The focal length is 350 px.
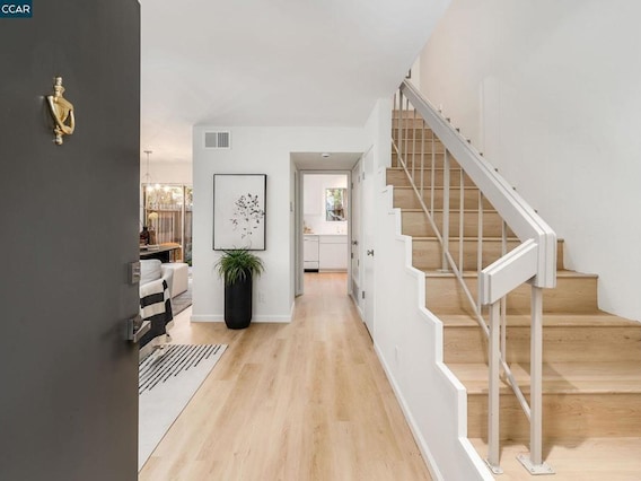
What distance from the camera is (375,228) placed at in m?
3.26

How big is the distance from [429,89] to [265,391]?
13.7 feet

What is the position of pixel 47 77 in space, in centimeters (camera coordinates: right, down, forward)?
(-58, -35, 75)

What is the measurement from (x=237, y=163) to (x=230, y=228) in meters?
0.78

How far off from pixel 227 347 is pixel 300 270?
8.57 ft

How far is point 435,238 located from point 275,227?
238 centimetres

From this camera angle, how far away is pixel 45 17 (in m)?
0.75

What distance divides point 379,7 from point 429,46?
10.7 feet

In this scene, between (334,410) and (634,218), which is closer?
(634,218)

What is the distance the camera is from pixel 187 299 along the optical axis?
5.56 metres

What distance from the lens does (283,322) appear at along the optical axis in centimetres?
425

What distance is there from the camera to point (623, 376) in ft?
4.97

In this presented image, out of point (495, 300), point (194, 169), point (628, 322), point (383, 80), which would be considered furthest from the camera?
point (194, 169)

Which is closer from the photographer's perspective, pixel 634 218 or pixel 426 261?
pixel 634 218

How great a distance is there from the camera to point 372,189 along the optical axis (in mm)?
3417

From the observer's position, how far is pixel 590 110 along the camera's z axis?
194cm

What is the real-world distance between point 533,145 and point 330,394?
89.1 inches

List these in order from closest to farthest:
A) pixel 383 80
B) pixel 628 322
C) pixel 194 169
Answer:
pixel 628 322, pixel 383 80, pixel 194 169

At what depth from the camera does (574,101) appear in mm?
2064

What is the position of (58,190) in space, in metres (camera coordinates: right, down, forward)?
(-0.59, -0.11, 0.79)

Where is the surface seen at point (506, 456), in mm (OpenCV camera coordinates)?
(684, 796, 1293)

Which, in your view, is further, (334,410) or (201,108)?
(201,108)

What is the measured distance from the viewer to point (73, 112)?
83 cm
